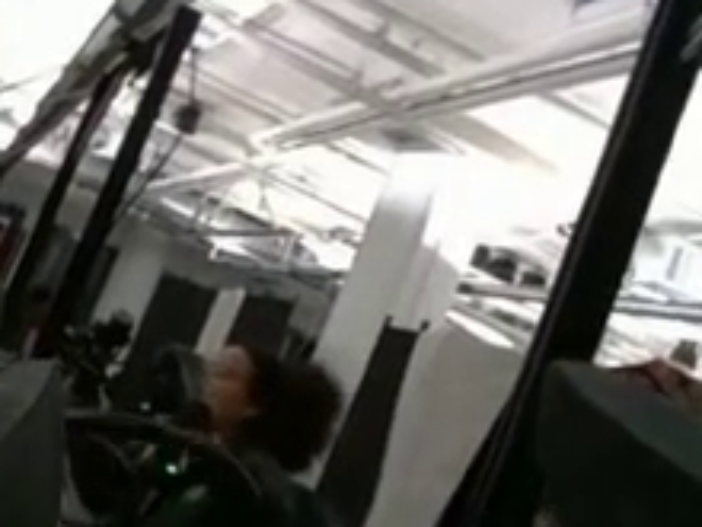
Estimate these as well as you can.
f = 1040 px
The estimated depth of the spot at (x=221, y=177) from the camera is 573 cm.
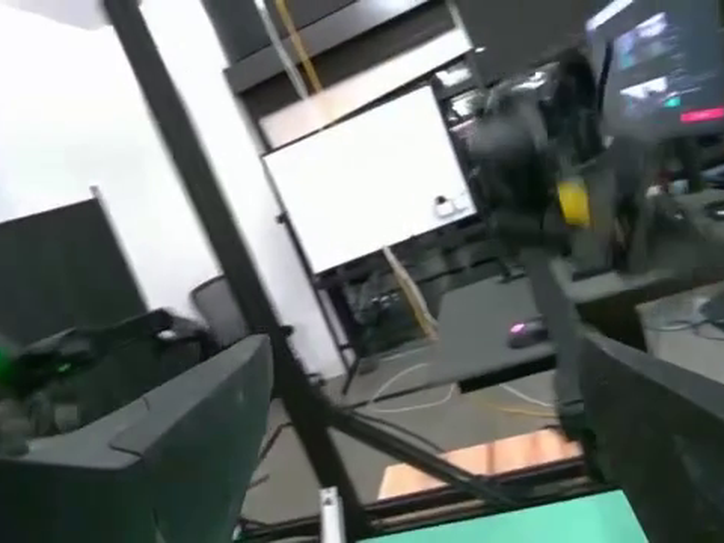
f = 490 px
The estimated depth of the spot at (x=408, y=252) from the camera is 340 cm.
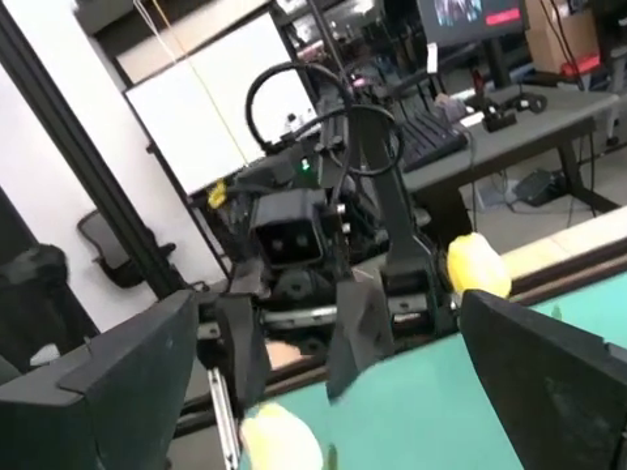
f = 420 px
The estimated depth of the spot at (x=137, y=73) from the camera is 334 cm.
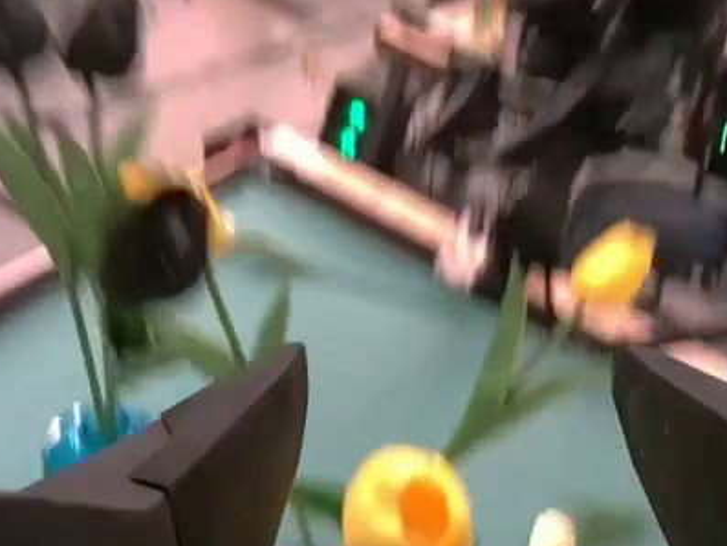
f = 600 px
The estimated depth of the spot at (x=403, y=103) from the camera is 184 cm.
